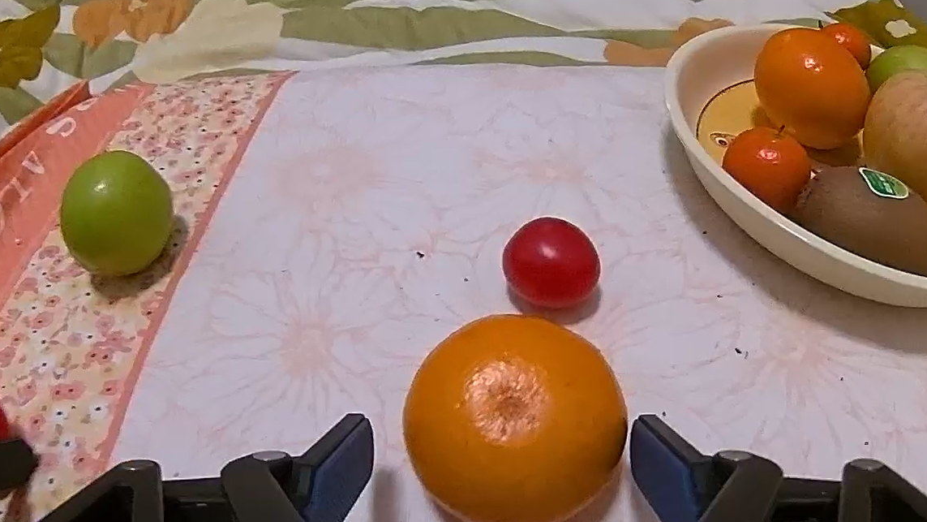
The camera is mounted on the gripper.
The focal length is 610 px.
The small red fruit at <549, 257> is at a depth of 8.0 inches.
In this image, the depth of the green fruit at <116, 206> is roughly 8.3 inches.
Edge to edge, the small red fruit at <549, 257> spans 1.3 inches.
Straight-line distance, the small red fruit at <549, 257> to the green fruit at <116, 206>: 6.8 inches.
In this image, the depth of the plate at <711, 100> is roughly 11.3 inches.
